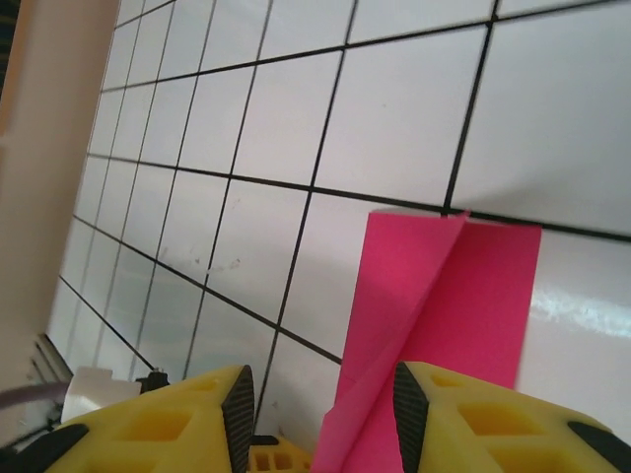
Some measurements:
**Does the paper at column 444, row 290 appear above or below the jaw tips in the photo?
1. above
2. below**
1. above

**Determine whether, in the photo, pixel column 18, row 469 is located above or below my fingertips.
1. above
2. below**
2. below

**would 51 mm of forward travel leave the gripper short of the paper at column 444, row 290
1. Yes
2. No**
1. Yes

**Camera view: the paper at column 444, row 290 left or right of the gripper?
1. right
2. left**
1. right

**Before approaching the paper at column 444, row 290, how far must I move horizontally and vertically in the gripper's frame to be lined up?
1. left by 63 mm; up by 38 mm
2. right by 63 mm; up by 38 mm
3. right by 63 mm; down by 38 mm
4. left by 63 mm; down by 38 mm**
3. right by 63 mm; down by 38 mm

